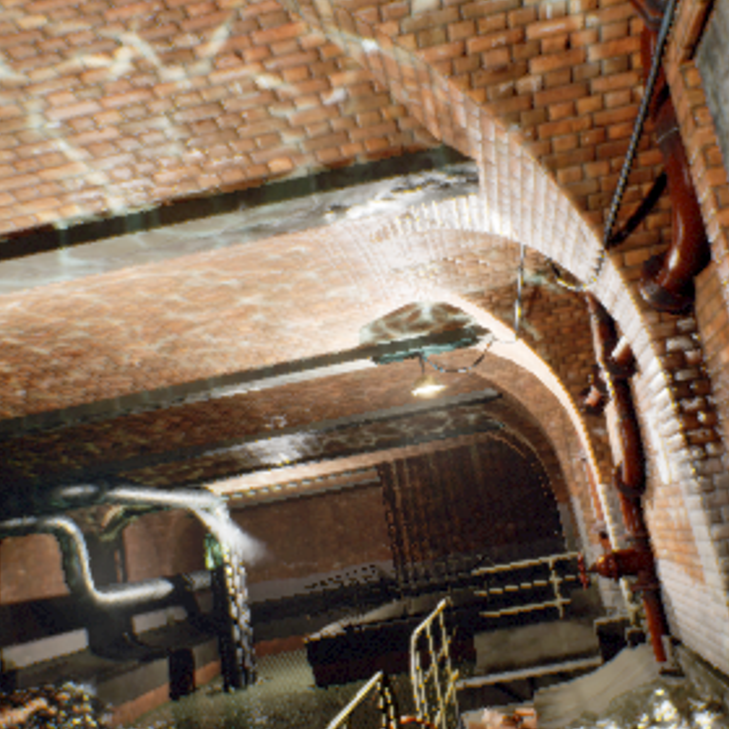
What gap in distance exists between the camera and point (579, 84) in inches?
175

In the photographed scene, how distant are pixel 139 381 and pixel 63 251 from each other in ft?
16.2

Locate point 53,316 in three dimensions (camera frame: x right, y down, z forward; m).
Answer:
(-3.02, -0.48, 8.43)

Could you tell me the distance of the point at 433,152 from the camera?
5.33 meters

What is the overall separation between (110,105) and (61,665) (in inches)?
863

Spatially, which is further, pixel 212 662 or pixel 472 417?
pixel 212 662

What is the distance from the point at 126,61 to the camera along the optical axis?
4445 millimetres

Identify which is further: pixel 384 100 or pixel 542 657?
pixel 542 657

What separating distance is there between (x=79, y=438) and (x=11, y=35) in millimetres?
11381

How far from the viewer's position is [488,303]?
30.2 ft

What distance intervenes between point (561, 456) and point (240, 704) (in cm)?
1461

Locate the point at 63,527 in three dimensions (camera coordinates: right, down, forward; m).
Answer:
(-7.02, 3.83, 20.26)

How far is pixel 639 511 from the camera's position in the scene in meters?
8.19

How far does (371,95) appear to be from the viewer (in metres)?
4.86

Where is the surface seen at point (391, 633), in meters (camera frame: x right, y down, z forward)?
(0.78, 7.05, 21.88)

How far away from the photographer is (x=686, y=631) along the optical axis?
7114mm

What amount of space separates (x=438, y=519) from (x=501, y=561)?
7.11 ft

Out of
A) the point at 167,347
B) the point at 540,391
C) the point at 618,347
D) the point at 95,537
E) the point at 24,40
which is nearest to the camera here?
the point at 24,40

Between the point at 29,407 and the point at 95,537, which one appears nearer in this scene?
the point at 29,407

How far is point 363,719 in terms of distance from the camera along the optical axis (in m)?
21.7

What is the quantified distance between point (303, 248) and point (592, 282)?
3056 mm

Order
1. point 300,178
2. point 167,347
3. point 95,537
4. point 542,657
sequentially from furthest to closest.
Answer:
point 95,537, point 542,657, point 167,347, point 300,178

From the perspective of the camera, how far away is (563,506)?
19225mm
